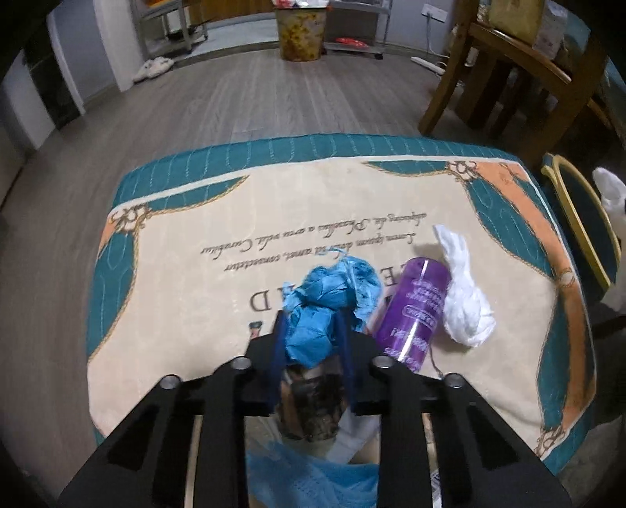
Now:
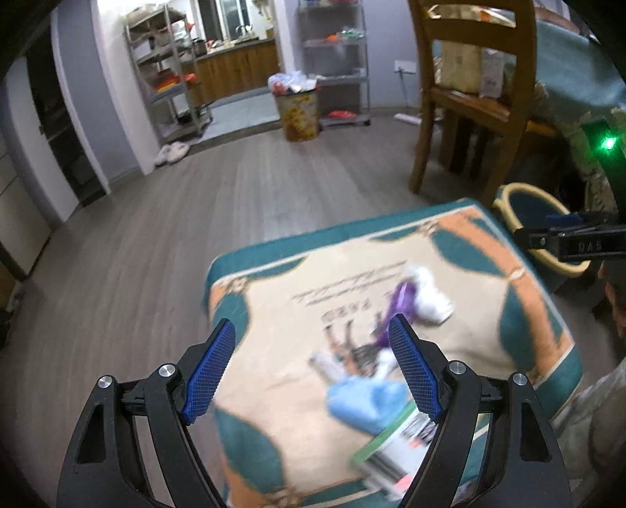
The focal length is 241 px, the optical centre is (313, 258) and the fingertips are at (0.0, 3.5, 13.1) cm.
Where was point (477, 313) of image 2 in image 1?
[519, 334]
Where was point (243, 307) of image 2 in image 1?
[129, 260]
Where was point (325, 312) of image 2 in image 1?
[259, 290]
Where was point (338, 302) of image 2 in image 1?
[288, 273]
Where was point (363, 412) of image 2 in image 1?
out of view
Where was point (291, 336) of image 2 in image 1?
[188, 329]
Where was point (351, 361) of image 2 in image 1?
[291, 404]
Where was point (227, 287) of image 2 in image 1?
[119, 222]
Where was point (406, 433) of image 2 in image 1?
out of view
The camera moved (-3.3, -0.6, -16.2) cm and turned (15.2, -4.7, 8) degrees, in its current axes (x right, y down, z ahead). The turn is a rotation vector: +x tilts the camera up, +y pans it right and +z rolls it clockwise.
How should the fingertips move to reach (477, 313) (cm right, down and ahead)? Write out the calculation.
Same point in image 1: (519, 334)
Lens distortion: too large to triangulate
Estimated depth ≈ 26.7 cm
Right of the camera ≈ 22.2 cm
Down from the camera ≈ 7.6 cm
Offset = (right, down, depth) - fingertips = (22.2, 7.6, 26.7) - (0.0, 3.5, 13.1) = (22.2, 4.1, 13.6) cm
Would closing now pinch that exact spot? no
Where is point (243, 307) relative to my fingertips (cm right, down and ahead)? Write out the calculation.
Same point in image 1: (129, 260)
Lens distortion: too large to triangulate
Estimated depth ≈ 31.5 cm
Right of the camera ≈ -9.6 cm
Down from the camera ≈ 6.8 cm
Offset = (right, down, depth) - fingertips = (-9.6, 6.8, 31.5) - (0.0, 3.5, 13.1) = (-9.6, 3.3, 18.4) cm
Would closing now pinch that exact spot? no
